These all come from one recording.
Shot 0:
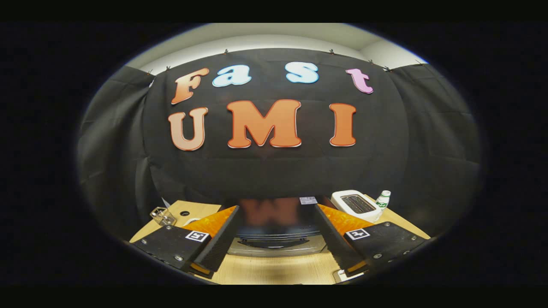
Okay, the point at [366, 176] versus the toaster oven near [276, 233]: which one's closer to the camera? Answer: toaster oven near [276, 233]
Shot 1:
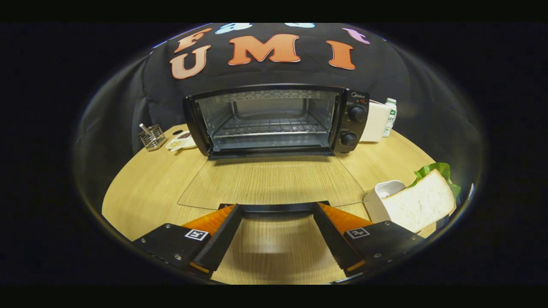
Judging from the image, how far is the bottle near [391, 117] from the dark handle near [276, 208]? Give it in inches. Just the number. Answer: 20.3
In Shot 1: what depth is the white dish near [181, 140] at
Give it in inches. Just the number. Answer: 17.1
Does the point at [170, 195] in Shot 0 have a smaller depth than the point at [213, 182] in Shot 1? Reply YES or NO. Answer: NO.
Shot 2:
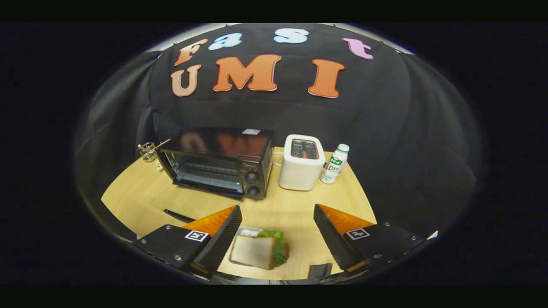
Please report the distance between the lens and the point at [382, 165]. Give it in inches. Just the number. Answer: 34.0
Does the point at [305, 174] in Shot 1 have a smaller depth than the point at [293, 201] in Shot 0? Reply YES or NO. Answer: YES.
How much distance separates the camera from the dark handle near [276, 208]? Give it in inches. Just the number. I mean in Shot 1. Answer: 6.9
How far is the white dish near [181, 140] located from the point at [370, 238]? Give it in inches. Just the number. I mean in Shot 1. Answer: 22.9
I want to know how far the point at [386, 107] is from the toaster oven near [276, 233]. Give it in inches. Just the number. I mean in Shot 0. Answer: 41.2
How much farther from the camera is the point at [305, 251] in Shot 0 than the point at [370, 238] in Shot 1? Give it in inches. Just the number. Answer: 9.5
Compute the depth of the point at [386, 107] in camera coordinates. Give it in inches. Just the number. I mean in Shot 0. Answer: 26.5
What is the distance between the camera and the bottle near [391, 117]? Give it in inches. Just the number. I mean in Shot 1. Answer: 14.0
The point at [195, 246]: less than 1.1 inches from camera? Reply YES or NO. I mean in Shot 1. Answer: NO.
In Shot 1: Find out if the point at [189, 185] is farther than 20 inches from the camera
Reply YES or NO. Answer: NO.
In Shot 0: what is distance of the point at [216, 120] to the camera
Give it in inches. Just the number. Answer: 28.1
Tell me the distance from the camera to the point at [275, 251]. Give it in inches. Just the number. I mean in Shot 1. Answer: 5.8
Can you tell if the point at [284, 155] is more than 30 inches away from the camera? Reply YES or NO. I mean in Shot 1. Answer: NO.
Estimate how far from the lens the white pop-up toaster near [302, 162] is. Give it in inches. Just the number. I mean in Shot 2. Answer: 15.6
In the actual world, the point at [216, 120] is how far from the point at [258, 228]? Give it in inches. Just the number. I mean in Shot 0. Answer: 27.0
